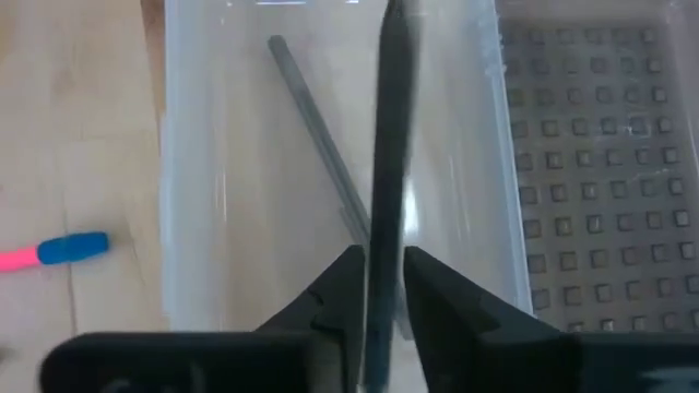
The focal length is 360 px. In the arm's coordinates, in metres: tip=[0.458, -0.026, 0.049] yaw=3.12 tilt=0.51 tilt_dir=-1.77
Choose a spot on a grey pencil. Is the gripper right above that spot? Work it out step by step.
Grey pencil: pixel (327, 150)
Going straight down, the gripper lands at: (385, 259)
Error right in the picture ~ -0.017 m
Error up in the picture ~ 0.049 m
Picture right, in the arm's axes = (cos(yaw), sin(yaw)) = (cos(3.12), sin(3.12)) = (-1.000, 0.022)
Picture up, in the arm's axes = (-sin(yaw), cos(yaw)) = (-0.022, -1.000)
Move = error right * picture right + error up * picture up = -0.017 * (-1.000, 0.022) + 0.049 * (-0.022, -1.000) = (0.016, -0.049) m
Goal = tip + move = (0.458, -0.026) + (0.016, -0.049) = (0.474, -0.075) m
Distance to move = sqrt(0.016**2 + (-0.049)**2) = 0.052 m
Lined up (within 0.02 m)? 0.052 >= 0.02, so no
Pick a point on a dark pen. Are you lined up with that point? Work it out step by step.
Dark pen: pixel (389, 164)
Going straight down, the gripper lands at: (385, 259)
Error right in the picture ~ -0.003 m
Error up in the picture ~ 0.025 m
Picture right, in the arm's axes = (cos(yaw), sin(yaw)) = (cos(3.12), sin(3.12)) = (-1.000, 0.022)
Picture up, in the arm's axes = (-sin(yaw), cos(yaw)) = (-0.022, -1.000)
Move = error right * picture right + error up * picture up = -0.003 * (-1.000, 0.022) + 0.025 * (-0.022, -1.000) = (0.002, -0.025) m
Goal = tip + move = (0.458, -0.026) + (0.002, -0.025) = (0.460, -0.051) m
Distance to move = sqrt(0.002**2 + (-0.025)**2) = 0.025 m
Lined up (within 0.02 m)? 0.025 >= 0.02, so no
